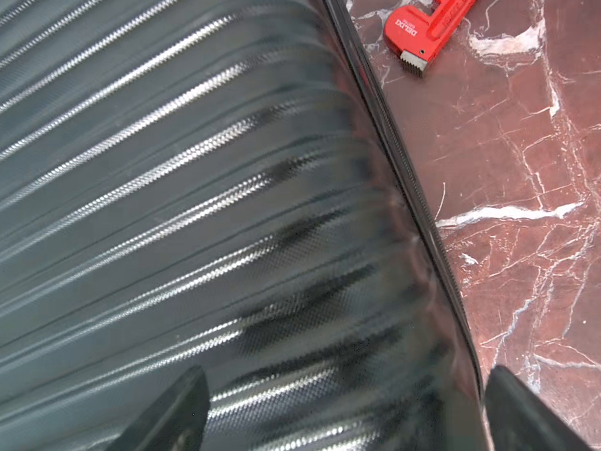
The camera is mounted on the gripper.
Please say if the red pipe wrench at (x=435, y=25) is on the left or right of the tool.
right

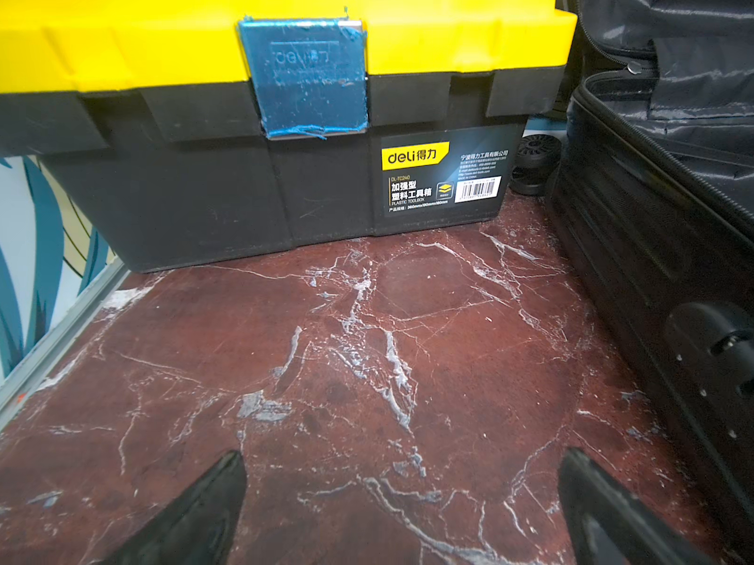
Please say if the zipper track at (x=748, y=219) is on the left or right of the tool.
right

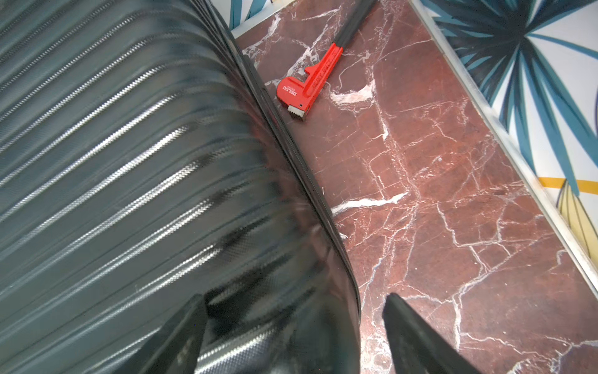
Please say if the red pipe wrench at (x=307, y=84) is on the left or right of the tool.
right

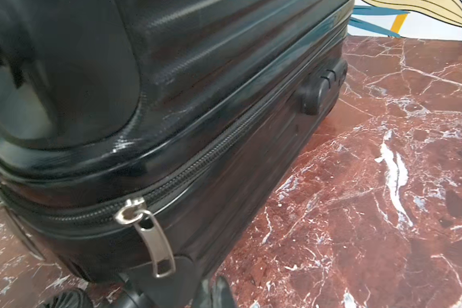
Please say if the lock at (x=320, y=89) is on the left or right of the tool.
right

